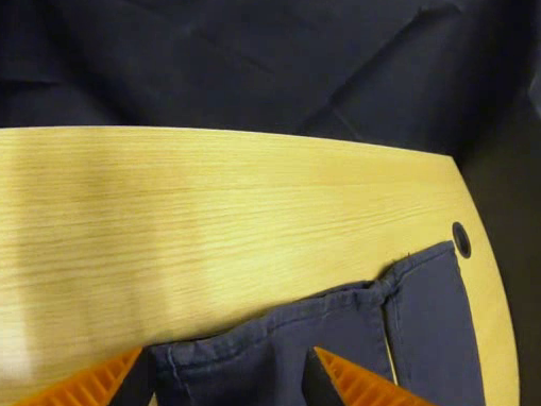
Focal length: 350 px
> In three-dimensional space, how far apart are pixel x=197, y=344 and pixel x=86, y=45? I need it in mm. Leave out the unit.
695
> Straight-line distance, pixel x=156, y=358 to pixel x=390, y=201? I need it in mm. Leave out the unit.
267
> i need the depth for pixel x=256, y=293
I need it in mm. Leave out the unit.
190
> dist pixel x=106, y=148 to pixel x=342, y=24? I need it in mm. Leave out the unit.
556
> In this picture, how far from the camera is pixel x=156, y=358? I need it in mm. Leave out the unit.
136
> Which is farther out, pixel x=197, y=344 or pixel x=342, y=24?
pixel x=342, y=24
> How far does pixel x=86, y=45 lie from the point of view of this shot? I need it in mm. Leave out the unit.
556
